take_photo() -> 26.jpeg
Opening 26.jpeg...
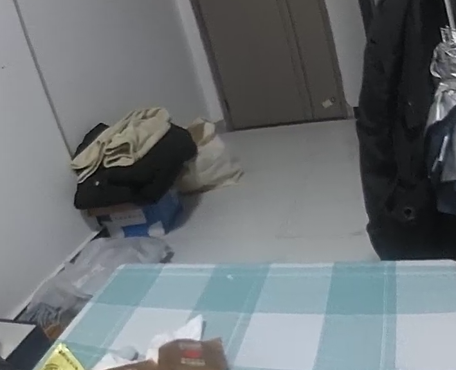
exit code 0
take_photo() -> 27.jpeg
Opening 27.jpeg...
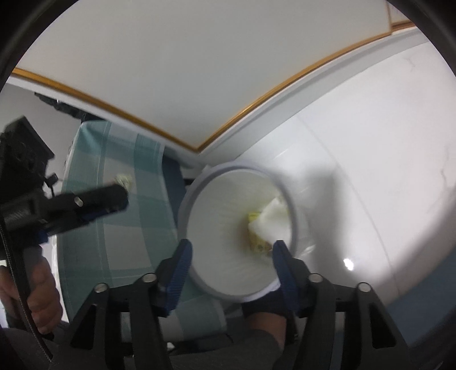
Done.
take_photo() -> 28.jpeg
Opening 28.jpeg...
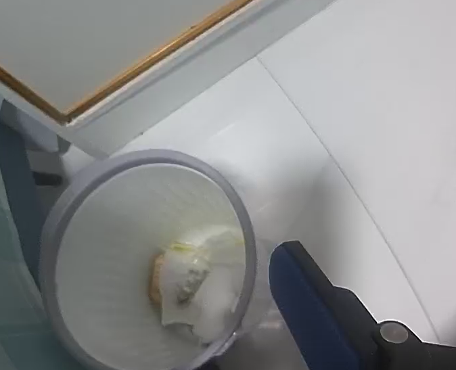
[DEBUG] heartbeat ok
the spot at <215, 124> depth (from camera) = 0.61 metres
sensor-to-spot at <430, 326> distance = 0.45 metres
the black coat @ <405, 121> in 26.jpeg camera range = 0.47 metres
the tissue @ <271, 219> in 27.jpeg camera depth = 0.40 metres
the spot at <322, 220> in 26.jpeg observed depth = 1.37 metres
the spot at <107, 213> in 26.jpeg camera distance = 1.56 metres
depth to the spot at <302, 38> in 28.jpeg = 0.60 metres
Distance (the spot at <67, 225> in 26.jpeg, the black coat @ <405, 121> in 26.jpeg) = 1.28 metres
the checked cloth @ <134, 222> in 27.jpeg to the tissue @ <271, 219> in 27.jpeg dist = 0.29 metres
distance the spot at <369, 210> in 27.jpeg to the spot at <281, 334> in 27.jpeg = 0.33 metres
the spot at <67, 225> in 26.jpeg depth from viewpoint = 1.42 metres
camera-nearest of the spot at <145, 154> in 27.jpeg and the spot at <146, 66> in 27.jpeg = the spot at <146, 66> in 27.jpeg
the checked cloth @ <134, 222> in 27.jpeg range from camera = 0.27 metres
